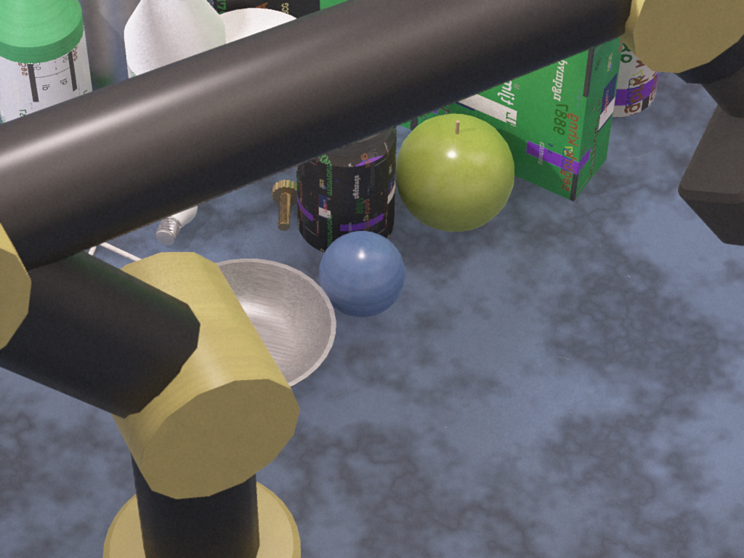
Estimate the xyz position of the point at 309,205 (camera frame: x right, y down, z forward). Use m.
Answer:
(-0.040, -0.047, 1.248)

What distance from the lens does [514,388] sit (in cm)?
120.6

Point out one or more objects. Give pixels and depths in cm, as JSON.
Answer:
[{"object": "ball", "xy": [362, 274], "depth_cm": 120.3}]

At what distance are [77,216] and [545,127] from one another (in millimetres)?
516

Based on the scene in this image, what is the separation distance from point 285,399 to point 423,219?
0.346m

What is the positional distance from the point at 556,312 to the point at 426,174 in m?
0.121

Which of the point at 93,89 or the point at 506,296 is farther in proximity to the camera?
the point at 93,89

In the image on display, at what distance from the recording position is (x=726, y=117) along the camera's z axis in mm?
1092

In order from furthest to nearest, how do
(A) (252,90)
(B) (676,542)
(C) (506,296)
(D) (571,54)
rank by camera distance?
(C) (506,296) > (B) (676,542) > (D) (571,54) > (A) (252,90)

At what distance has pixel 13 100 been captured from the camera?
1.303m

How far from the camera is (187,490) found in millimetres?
959

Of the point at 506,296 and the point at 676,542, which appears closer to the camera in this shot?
the point at 676,542

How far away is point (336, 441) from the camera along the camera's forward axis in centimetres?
117.7

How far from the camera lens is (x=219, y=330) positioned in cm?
94.0

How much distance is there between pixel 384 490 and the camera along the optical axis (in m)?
1.153

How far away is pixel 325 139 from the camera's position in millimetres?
895

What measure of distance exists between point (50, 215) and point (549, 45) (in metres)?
0.274

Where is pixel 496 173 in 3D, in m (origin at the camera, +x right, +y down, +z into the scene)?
(0.080, -0.068, 1.250)
